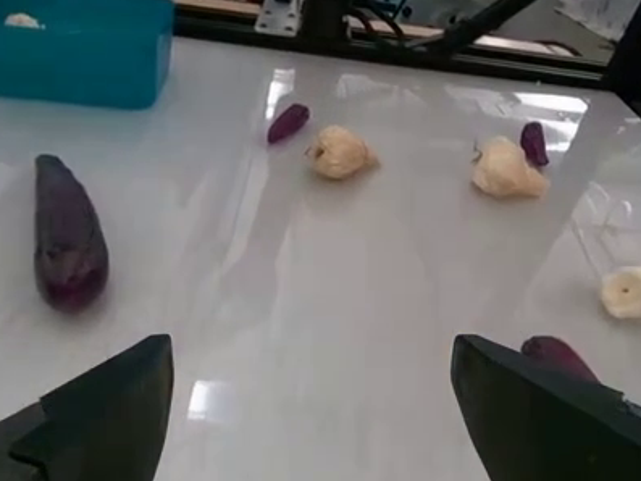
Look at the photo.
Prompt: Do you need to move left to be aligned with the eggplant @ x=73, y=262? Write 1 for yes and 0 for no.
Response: 1

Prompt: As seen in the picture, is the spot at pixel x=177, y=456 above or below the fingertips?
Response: In the picture, the spot at pixel x=177, y=456 is below the fingertips.

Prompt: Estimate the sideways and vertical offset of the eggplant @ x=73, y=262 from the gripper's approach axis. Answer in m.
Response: It's 0.116 meters left and 0.035 meters down in the gripper's frame.

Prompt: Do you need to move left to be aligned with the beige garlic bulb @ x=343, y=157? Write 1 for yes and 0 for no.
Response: 0

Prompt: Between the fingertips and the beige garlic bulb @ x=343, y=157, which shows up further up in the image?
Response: The beige garlic bulb @ x=343, y=157 is further up in the image.

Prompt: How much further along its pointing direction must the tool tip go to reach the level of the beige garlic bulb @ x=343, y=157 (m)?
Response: 0.317 meters from the fingertips.

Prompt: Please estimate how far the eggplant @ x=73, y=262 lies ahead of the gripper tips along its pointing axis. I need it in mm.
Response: Roughly 174 millimeters ahead of the tips.

